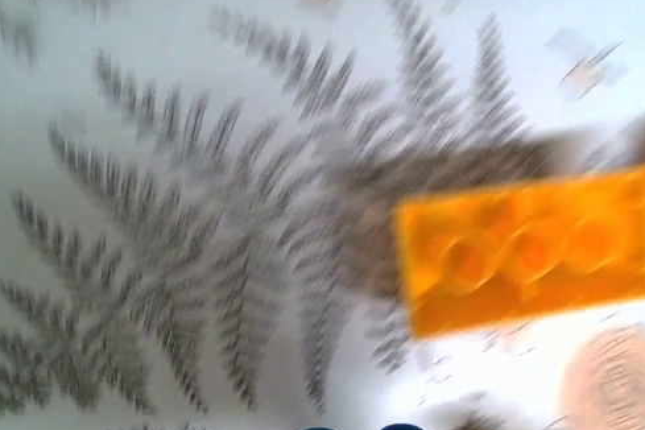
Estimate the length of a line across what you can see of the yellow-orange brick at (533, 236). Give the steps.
Actual size ≈ 3.1 cm
Edge pixels: (527, 184), (544, 312)
Size in the image = √((544 - 527)² + (312 - 184)²) = 129 px
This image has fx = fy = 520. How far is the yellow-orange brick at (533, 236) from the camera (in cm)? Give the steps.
Depth = focal length × actual size / size in the image = 520 × 3.1 / 129 = 12.5 cm
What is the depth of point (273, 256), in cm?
13.2
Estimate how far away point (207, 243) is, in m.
0.129
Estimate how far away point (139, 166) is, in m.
0.124
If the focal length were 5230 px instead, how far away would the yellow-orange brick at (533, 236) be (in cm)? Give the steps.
Depth = focal length × actual size / size in the image = 5230 × 3.1 / 129 = 125.7 cm
